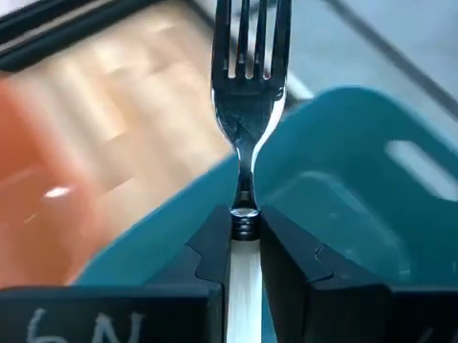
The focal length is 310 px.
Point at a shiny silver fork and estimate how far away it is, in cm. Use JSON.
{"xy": [249, 97], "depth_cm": 10.3}
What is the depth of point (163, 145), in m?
0.342
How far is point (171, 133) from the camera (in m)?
0.347
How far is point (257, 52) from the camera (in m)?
0.102
